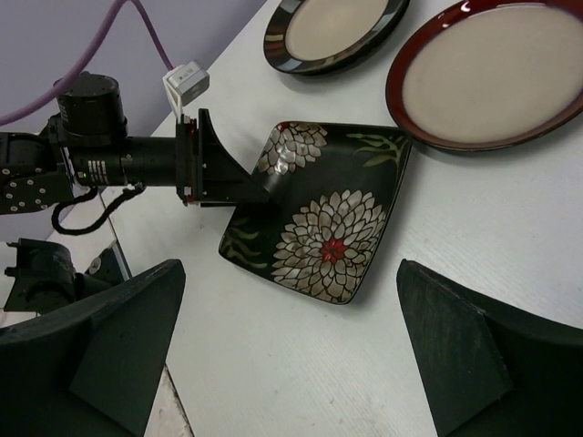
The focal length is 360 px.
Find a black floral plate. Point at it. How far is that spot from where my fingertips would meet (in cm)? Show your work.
Where the fingertips would meet: pixel (288, 267), depth ≈ 14.9 cm
Black floral plate: pixel (331, 177), depth ≈ 40.8 cm
Forward = object depth - fingertip depth = 40.8 - 14.9 = 25.9 cm
Right of the fingertips ≈ 4.8 cm
Down from the fingertips ≈ -6.6 cm
Distance = sqrt(forward^2 + right^2 + down^2) = sqrt(25.9^2 + 4.8^2 + (-6.6)^2) = 27.2 cm
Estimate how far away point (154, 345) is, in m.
0.119
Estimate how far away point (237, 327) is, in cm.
40.3
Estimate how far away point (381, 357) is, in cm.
31.2
